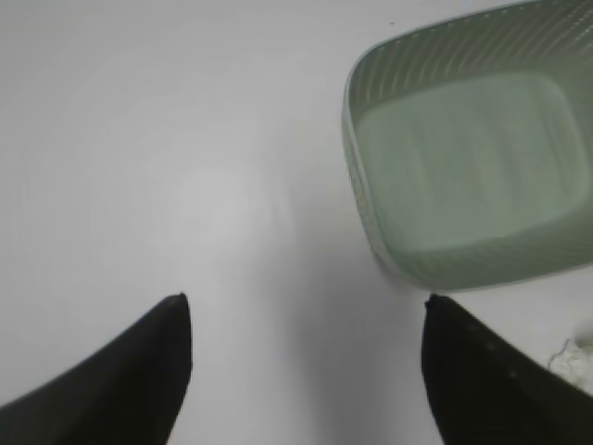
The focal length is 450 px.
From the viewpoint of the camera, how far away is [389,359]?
32.7 cm

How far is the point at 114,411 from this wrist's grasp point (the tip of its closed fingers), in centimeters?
5.5

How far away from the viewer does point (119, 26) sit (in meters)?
0.330

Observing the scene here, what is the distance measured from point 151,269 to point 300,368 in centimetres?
12.7

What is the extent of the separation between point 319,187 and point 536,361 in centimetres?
19.8

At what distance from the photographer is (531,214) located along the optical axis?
1.094ft

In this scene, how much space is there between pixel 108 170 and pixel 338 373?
218 millimetres

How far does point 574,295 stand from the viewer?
0.334 metres

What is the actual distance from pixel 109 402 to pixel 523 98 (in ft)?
1.143

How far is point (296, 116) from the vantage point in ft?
1.094

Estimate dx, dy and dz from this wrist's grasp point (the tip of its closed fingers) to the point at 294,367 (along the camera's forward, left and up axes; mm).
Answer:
(204, 6, -80)

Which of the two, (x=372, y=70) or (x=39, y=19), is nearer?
(x=372, y=70)

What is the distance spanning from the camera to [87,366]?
8.3 cm

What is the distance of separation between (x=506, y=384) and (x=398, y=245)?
25.4cm

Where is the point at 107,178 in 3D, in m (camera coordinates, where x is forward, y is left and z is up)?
(0.324, 0.136, 0.022)

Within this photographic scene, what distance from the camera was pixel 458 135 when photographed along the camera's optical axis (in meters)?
0.336

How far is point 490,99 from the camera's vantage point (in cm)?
33.8

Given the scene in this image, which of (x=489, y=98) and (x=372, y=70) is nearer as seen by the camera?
(x=372, y=70)

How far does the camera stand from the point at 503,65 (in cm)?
33.3

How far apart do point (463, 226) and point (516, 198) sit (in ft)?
0.144

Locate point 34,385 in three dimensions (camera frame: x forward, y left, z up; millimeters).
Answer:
(315, 182, -120)

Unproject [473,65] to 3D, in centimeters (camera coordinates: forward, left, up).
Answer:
(32.7, -12.4, 10.3)

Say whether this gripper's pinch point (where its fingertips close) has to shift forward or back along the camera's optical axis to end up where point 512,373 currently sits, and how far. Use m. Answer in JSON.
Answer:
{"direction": "back", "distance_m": 0.039}

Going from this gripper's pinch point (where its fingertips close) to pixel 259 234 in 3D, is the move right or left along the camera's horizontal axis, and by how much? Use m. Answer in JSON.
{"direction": "left", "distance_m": 0.031}
